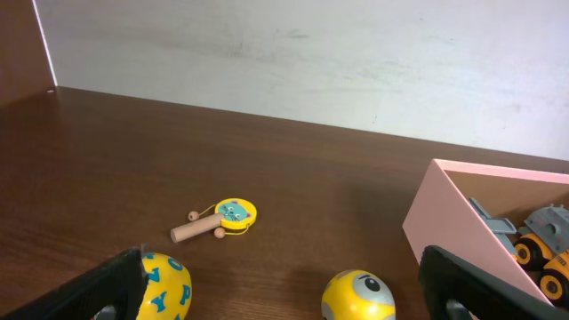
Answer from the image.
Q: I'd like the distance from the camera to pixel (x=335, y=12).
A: about 51.5 centimeters
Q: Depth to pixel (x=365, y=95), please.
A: about 58.5 centimeters
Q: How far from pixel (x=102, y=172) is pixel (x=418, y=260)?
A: about 41.8 centimeters
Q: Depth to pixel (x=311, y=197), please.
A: about 40.3 centimeters
